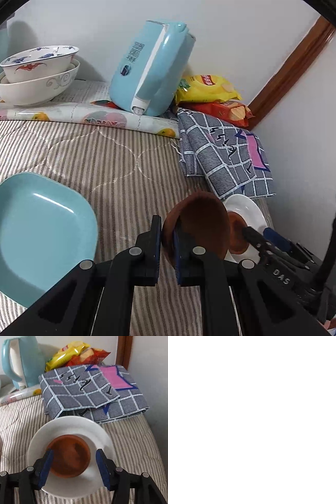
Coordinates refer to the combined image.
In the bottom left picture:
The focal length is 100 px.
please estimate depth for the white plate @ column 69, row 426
The camera is 0.157 m from the white plate @ column 69, row 426.
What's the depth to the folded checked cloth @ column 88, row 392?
0.226 m.
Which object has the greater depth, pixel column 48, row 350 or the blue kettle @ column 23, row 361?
Pixel column 48, row 350 is further away.
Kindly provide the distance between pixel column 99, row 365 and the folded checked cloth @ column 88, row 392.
roughly 0.109 m
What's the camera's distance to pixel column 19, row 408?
It's about 0.246 m away.
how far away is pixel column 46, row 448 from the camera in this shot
Somewhere near 0.142 m.
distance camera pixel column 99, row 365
The camera is 0.251 m from pixel column 99, row 365.
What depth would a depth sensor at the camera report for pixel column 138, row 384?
Its depth is about 0.371 m.
